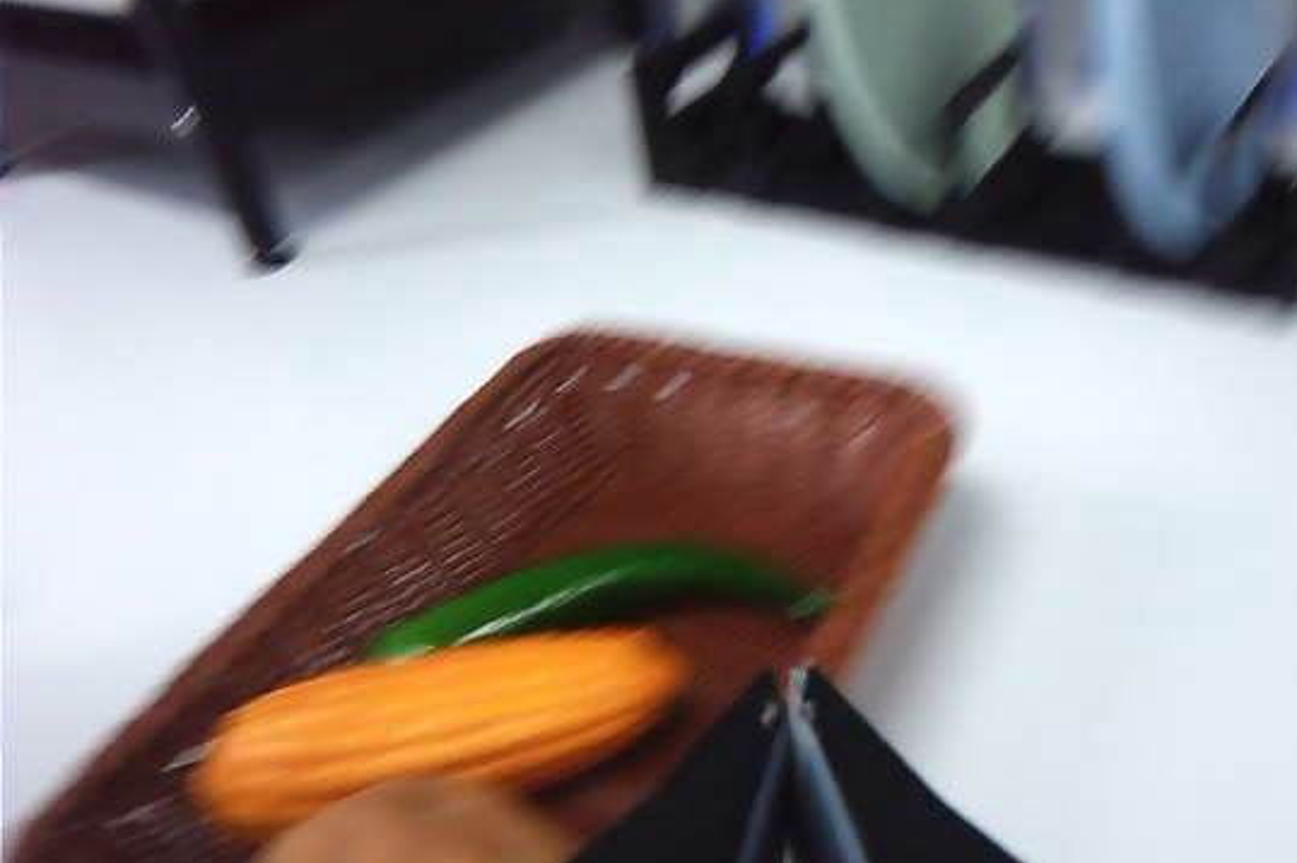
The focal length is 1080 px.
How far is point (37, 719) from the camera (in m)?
0.412
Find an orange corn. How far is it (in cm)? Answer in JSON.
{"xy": [437, 721], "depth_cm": 32.1}
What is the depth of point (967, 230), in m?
0.610
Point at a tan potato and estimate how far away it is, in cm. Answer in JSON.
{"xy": [413, 849], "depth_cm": 27.4}
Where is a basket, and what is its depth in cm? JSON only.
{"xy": [702, 456], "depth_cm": 45.9}
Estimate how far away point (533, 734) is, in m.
0.325
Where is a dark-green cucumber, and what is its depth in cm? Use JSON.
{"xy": [591, 596], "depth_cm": 38.2}
